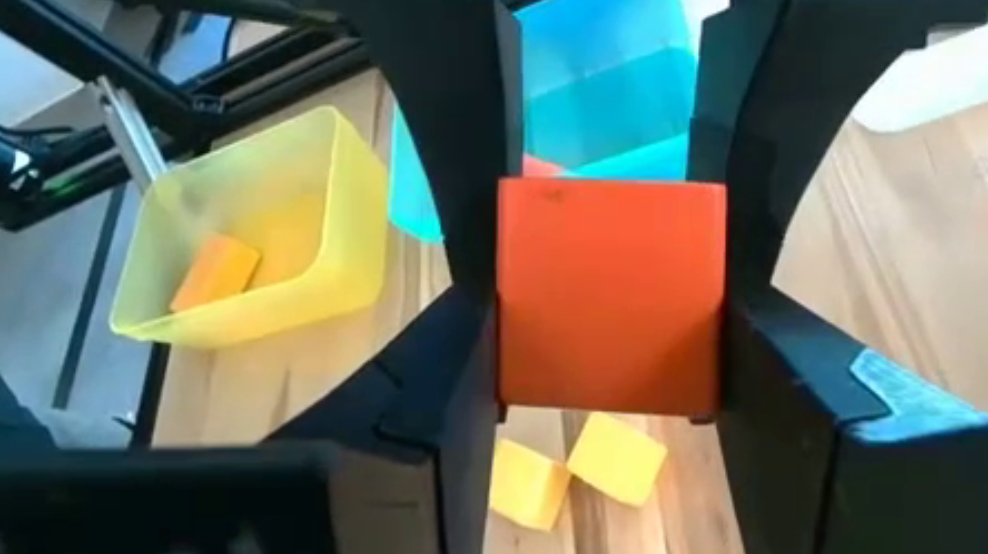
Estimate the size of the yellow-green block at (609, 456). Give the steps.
Physical span ≈ 3.8 cm
Endpoints: (580, 441), (655, 479)
Apparent span = √((655 - 580)² + (479 - 441)²) = 84 px
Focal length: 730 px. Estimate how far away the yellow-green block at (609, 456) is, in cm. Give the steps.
Distance = focal length × physical span / apparent span = 730 × 3.8 / 84 = 33.0 cm
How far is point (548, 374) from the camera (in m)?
0.098
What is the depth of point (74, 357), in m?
2.100
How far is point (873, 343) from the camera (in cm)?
32.0
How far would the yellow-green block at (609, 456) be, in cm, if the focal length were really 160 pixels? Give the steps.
Distance = focal length × physical span / apparent span = 160 × 3.8 / 84 = 7.2 cm
